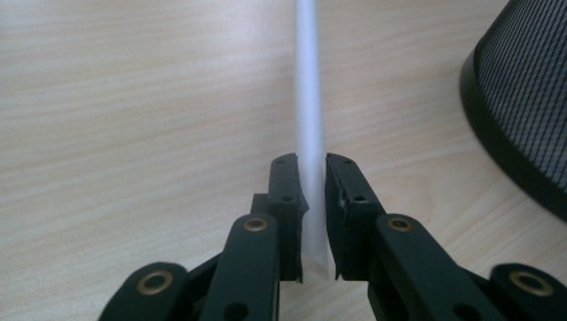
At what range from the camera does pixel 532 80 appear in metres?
0.157

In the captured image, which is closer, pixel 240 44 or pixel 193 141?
pixel 193 141

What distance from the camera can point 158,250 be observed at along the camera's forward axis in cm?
12.6

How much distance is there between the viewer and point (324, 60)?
0.671ft

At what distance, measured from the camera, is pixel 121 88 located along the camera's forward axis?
0.165 m

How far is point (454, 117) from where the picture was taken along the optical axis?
19.7 centimetres

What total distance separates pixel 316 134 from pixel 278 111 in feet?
0.246

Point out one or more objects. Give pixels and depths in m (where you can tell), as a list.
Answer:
- mesh bin [528,100]
- strip [309,79]: 0.113 m

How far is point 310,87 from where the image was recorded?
0.366ft

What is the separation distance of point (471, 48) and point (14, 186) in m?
0.319

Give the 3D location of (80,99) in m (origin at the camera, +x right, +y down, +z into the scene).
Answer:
(-0.111, -0.033, 0.157)

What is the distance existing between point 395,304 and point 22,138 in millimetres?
177

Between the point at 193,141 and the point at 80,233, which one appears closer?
the point at 80,233

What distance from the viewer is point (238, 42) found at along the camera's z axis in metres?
0.200

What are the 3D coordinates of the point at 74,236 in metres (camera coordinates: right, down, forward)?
(-0.090, 0.032, 0.123)

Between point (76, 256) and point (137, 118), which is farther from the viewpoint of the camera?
point (137, 118)

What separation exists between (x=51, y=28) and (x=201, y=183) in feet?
0.476

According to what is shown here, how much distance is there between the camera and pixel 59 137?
0.144 meters
